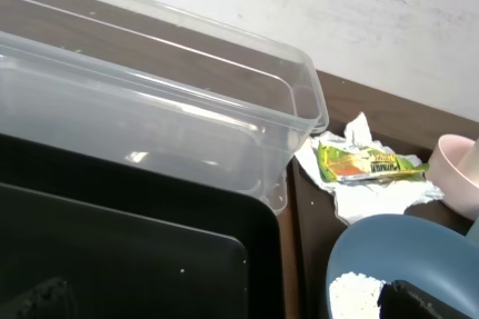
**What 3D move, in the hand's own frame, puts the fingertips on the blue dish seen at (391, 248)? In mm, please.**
right: 138 mm, down: 117 mm and forward: 172 mm

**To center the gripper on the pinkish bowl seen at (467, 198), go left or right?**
right

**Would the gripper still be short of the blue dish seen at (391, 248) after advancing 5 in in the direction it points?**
yes

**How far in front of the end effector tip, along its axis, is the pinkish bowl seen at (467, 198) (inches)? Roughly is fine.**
10 in

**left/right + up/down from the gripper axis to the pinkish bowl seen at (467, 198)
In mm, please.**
right: 260 mm and down: 123 mm

